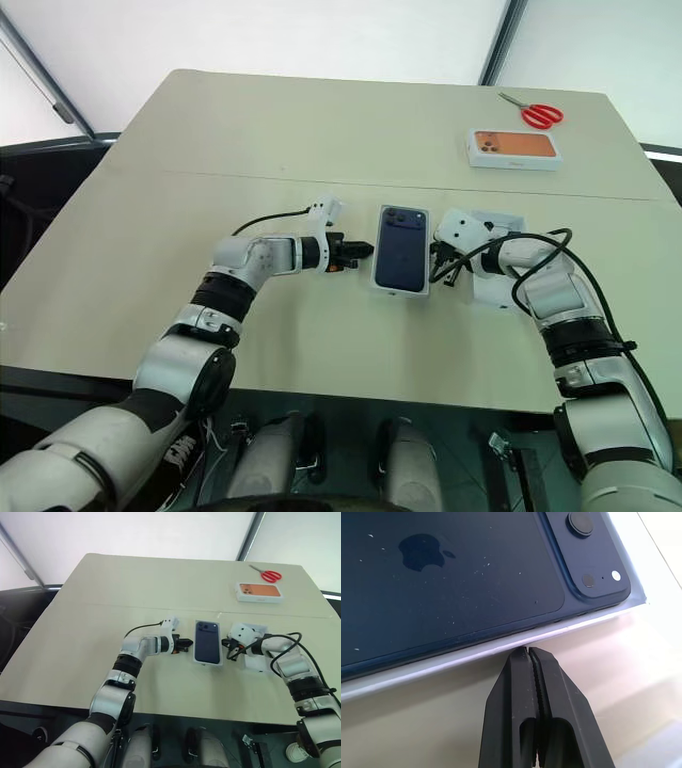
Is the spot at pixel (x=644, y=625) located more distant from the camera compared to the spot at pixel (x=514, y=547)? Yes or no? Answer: Yes
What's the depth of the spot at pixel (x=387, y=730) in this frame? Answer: 8.3 centimeters
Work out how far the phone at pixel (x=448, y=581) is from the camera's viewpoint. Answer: 8.2 centimeters
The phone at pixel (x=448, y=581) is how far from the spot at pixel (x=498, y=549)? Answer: 2.7 centimeters
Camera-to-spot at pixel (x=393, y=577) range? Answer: 7.7 centimeters
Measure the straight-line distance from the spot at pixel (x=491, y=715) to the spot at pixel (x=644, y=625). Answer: 13.7 centimeters
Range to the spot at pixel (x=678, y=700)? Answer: 13.6 centimeters
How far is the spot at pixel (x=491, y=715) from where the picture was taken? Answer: 6.0 centimeters
